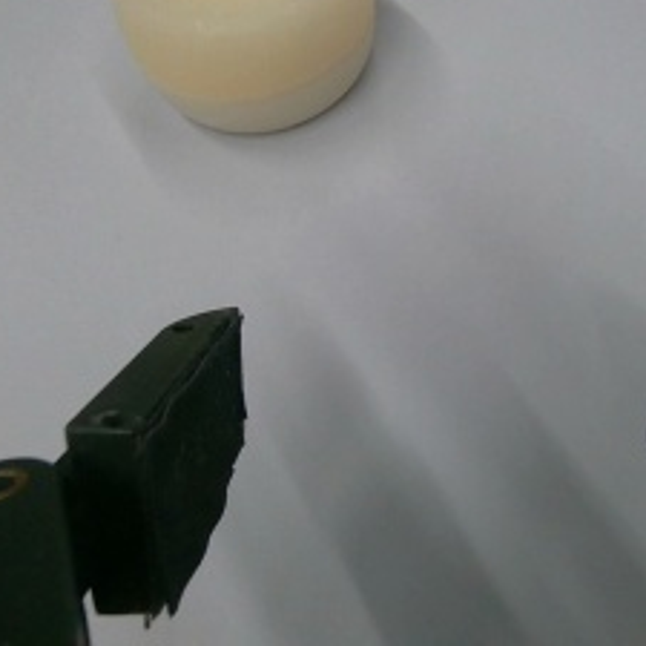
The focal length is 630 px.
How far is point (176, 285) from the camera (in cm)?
14.8
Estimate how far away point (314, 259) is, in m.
0.15
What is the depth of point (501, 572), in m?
0.12
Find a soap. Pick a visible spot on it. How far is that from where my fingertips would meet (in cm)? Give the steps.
Where the fingertips would meet: pixel (435, 337), depth ≈ 11.2 cm
Soap: pixel (245, 27), depth ≈ 14.1 cm
Ahead = object depth − fingertip depth = 14.1 − 11.2 = 2.9 cm
Right of the fingertips ≈ -4.1 cm
Down from the fingertips ≈ -6.9 cm
Distance = √(ahead² + right² + down²) = √(2.9² + (-4.1)² + (-6.9)²) = 8.5 cm
